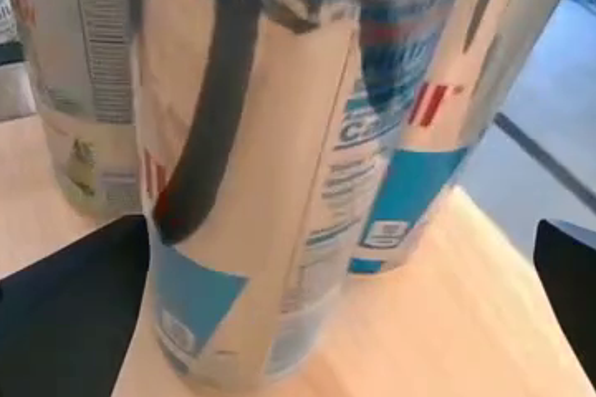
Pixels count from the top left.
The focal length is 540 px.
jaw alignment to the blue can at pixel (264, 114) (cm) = left: 1.7, up: 3.2
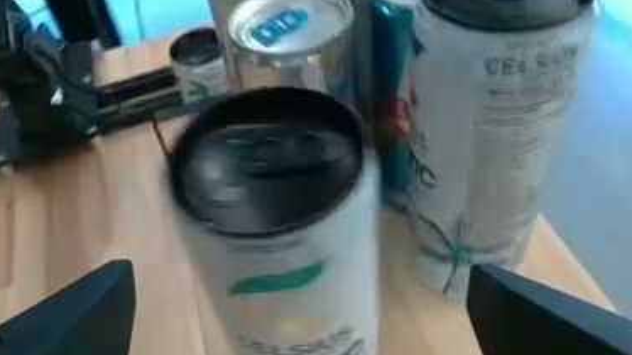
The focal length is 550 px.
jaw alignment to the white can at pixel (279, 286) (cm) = left: 0.7, down: 1.8
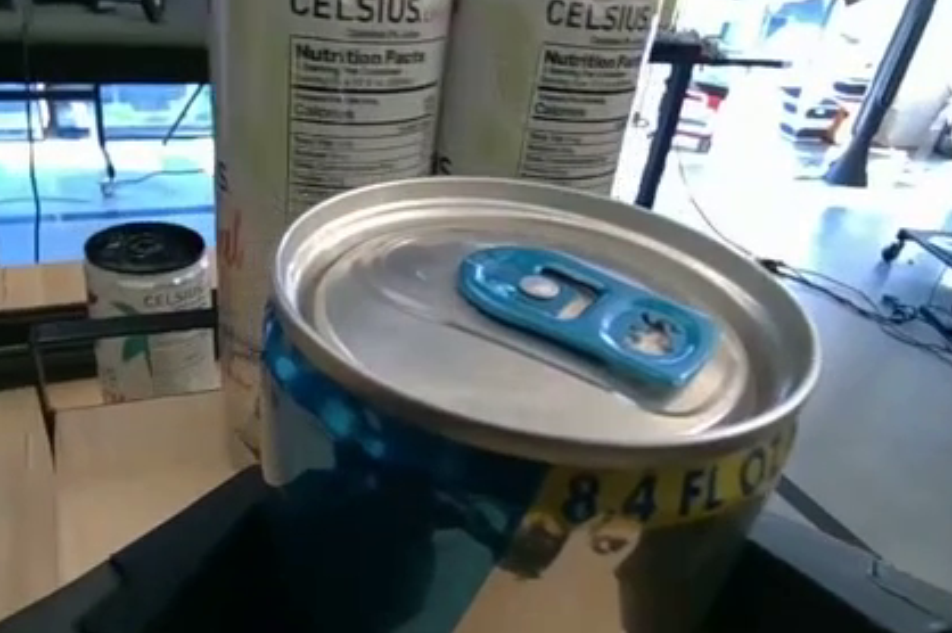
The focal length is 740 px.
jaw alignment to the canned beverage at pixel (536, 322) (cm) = right: 0.2, up: 3.3
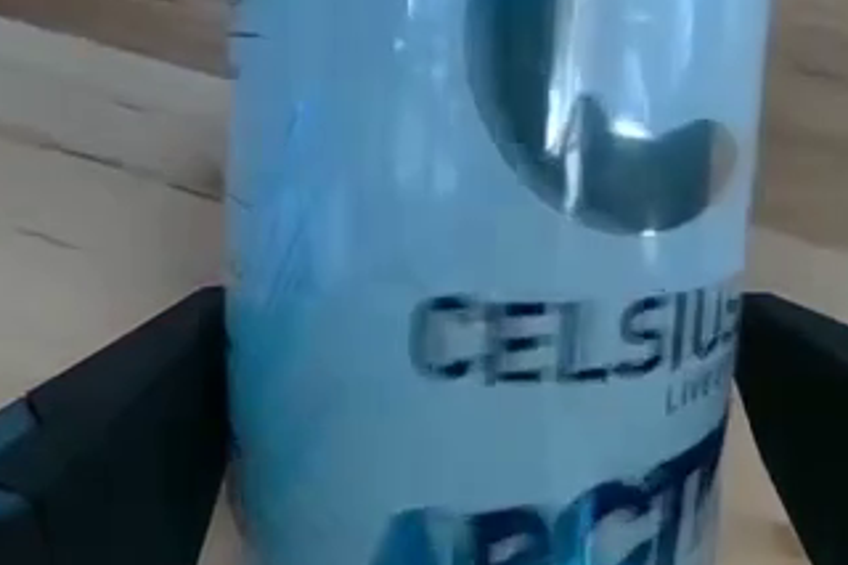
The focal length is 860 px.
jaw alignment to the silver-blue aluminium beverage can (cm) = left: 0.5, up: 2.7
